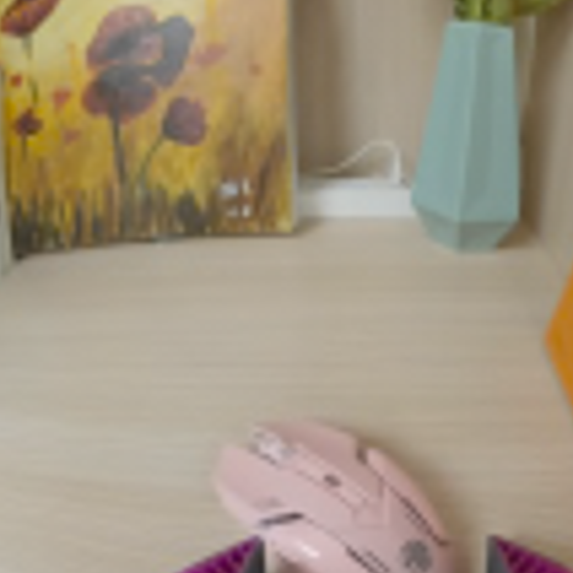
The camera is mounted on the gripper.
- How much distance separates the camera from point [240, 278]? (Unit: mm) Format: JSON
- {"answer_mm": 387}
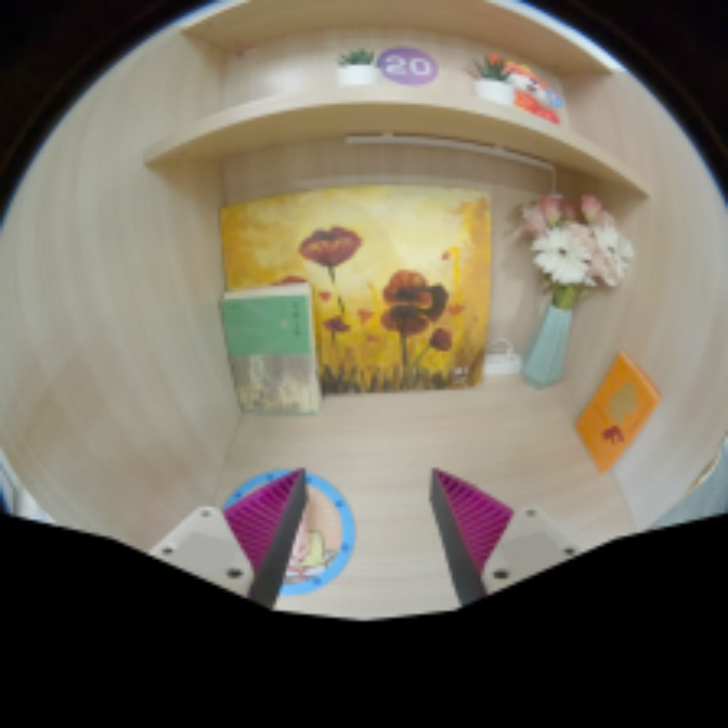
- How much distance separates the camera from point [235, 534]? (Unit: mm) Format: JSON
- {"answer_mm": 84}
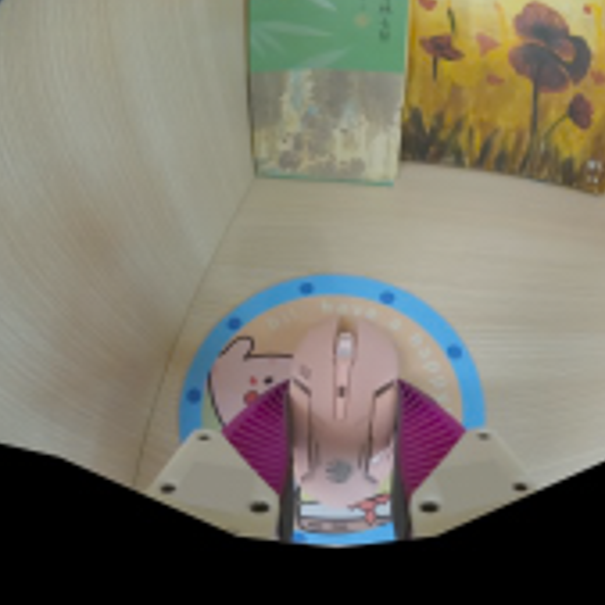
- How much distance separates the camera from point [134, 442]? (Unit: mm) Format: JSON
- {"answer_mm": 192}
